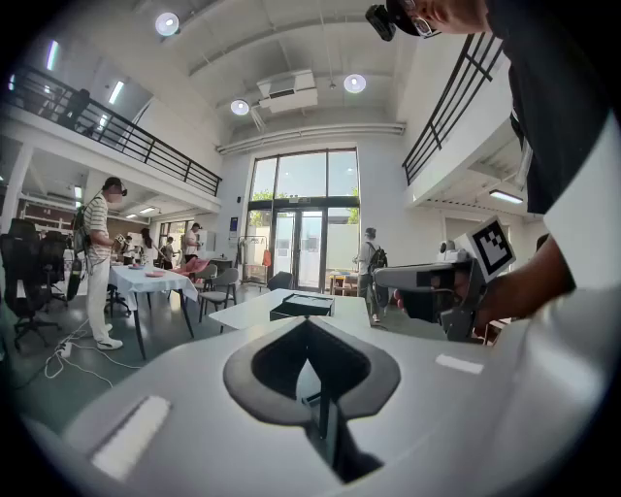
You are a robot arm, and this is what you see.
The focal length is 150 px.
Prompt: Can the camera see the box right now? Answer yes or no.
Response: yes

